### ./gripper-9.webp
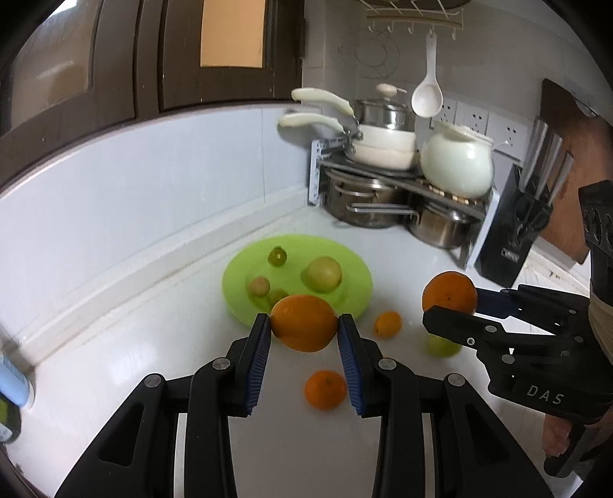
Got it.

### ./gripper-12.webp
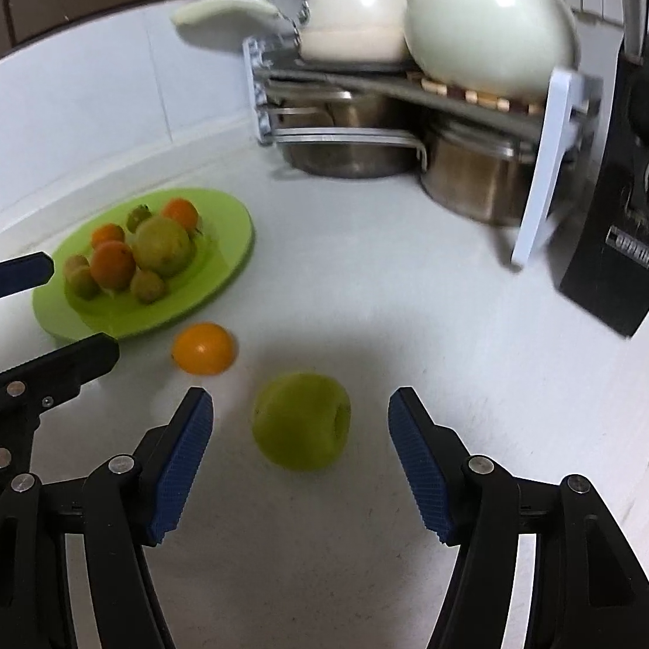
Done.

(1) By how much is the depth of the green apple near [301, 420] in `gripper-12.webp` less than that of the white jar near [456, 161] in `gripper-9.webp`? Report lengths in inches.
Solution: 6.5 inches
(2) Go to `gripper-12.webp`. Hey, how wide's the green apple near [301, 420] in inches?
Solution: About 1.8 inches
